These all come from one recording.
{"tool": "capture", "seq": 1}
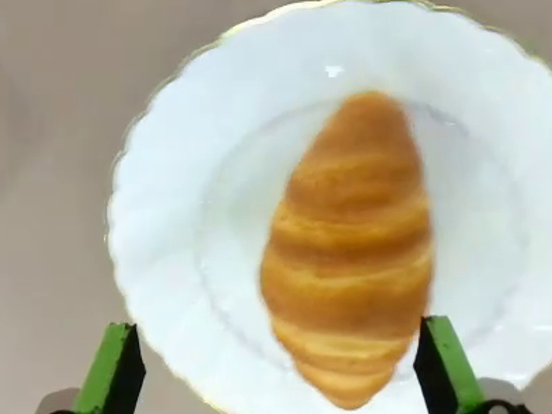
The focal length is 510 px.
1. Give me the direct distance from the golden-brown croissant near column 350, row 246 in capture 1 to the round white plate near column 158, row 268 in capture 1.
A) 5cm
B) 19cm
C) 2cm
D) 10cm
D) 10cm
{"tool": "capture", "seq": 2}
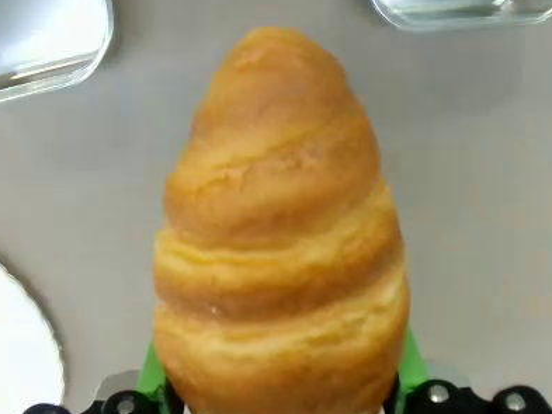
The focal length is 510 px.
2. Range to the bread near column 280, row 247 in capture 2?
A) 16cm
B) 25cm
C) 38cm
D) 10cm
D) 10cm
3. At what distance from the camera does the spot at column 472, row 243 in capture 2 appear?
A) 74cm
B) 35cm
B) 35cm
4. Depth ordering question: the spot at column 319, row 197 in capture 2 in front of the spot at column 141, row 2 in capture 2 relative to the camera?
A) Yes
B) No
A) Yes
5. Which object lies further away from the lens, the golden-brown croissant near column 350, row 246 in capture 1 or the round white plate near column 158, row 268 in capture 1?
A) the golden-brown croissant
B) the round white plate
B) the round white plate
